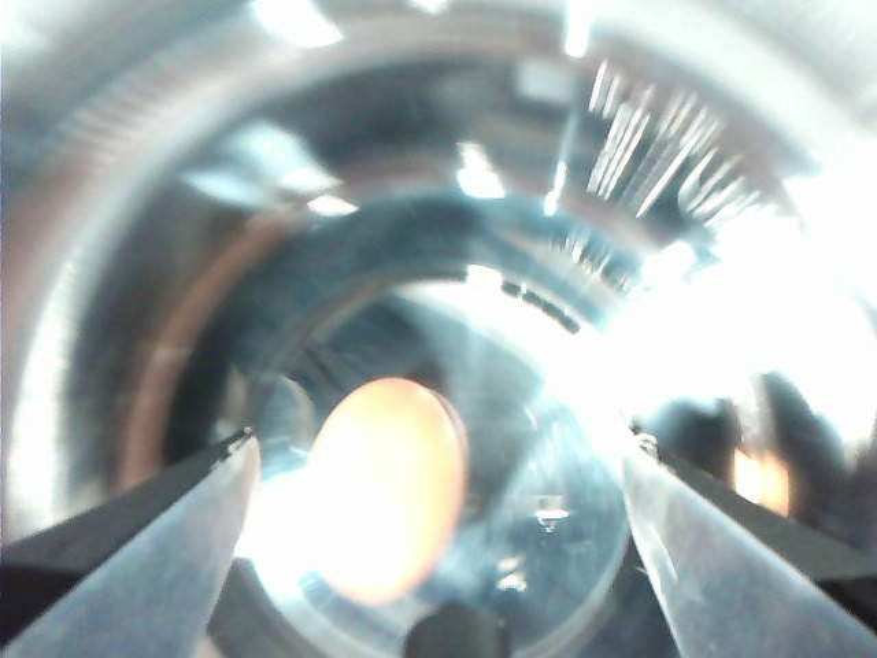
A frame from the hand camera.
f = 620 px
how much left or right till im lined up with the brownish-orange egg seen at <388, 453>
0.021m to the left
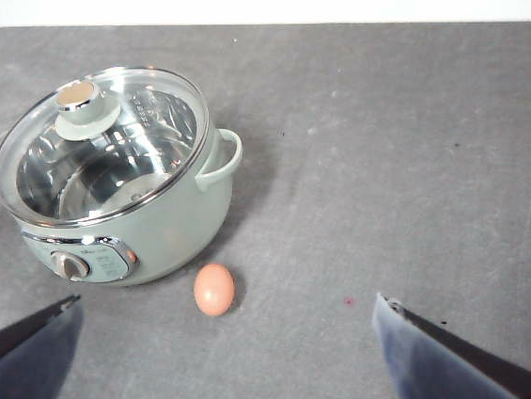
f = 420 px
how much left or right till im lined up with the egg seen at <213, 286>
0.025m to the left
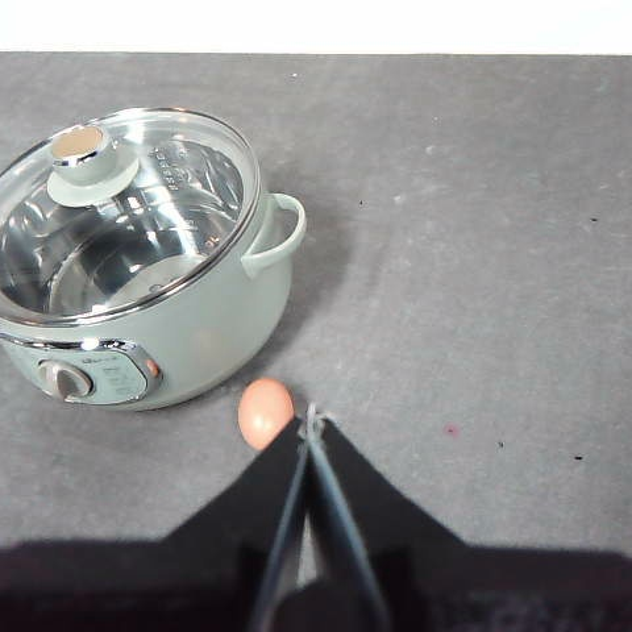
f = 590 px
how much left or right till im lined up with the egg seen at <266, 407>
0.036m to the left
